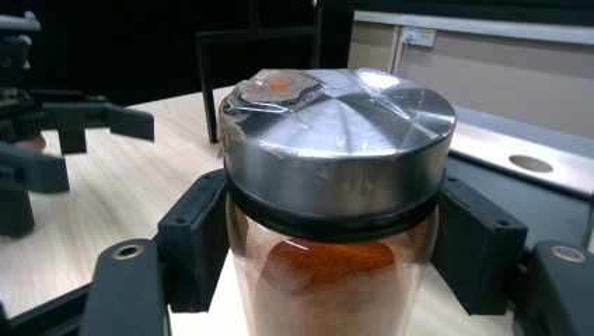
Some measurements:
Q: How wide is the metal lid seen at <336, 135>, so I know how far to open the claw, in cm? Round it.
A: Close to 5 cm.
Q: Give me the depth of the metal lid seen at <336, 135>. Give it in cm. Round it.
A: That's 7 cm.
